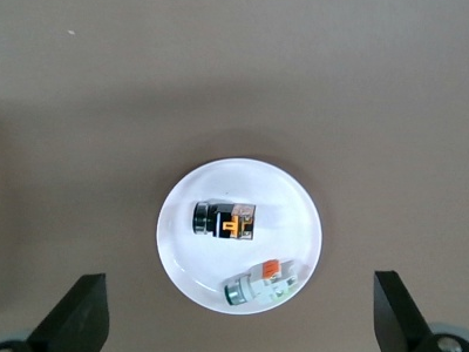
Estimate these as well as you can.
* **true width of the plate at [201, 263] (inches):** 7.3
